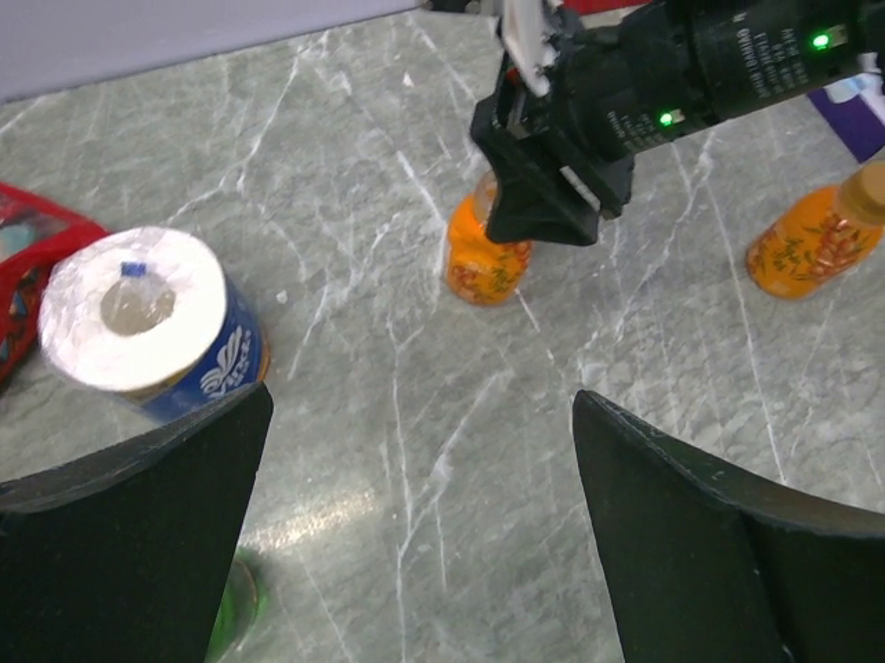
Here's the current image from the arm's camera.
If the cap located at (862, 194) were nudged away from the picture's centre line, which way would it travel, left or right?

Right.

From the camera's view, which way should the cap located at (862, 194) not be slid if it is meant to get closer to the orange bottle located at (484, 272) sideways: left or right?

Right.

